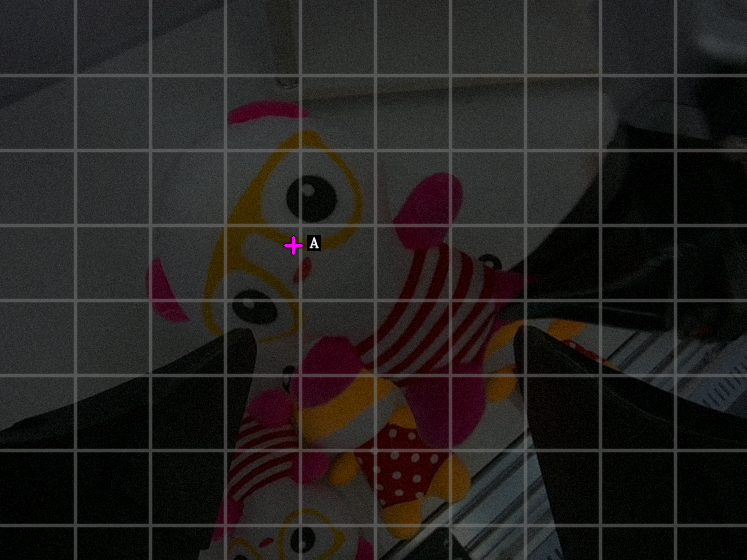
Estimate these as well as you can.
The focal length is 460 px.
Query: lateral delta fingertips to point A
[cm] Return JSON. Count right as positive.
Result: {"right_cm": -3.8}
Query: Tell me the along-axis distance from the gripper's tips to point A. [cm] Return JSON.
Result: {"result_cm": 5.3}
